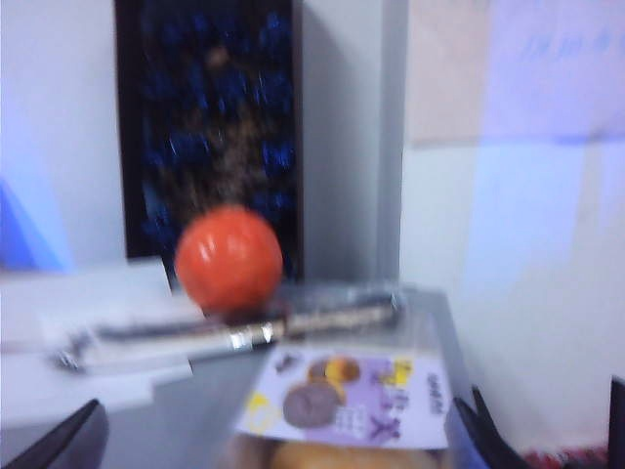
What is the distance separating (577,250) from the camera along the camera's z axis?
20.00 inches

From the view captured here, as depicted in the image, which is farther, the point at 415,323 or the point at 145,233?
the point at 145,233

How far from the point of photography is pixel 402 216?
50.0 cm

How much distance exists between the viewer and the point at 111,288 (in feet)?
1.202

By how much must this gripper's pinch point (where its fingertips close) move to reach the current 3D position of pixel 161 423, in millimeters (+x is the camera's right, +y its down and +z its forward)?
(-65, 53, 115)

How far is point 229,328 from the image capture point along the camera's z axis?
0.283 m

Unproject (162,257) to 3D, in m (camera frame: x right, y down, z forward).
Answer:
(-0.187, 0.030, 0.536)

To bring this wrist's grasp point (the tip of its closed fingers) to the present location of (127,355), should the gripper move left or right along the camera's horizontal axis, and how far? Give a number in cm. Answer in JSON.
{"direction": "left", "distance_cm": 10.2}

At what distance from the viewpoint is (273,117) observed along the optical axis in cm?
56.3

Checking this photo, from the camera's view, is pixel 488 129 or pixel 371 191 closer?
pixel 488 129

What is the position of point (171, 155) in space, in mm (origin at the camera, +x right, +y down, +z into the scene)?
(-183, -96, 557)

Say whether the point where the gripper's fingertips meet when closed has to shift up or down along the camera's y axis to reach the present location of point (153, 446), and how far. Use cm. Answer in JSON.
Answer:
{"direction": "down", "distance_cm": 5.7}

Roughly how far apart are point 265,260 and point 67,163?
51.7cm

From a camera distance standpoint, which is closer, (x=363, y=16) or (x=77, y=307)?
(x=77, y=307)

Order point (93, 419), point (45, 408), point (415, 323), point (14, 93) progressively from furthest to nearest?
point (14, 93), point (415, 323), point (45, 408), point (93, 419)

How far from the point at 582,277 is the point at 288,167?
0.371 meters

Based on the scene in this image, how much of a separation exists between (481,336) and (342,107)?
1.196 feet

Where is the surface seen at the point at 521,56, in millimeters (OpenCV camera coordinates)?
(206, -179, 452)

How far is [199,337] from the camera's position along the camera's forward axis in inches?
10.82

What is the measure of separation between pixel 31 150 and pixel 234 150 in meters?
0.345

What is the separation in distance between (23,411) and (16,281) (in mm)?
208

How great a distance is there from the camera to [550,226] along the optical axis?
1.640 feet

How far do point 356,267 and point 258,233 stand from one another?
0.412m

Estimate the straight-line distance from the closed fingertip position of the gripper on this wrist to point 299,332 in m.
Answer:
0.194

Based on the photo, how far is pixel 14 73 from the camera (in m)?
0.646

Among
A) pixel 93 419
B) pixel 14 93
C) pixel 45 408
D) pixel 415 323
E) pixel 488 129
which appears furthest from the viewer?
pixel 14 93

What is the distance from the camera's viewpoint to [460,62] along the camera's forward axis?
1.493ft
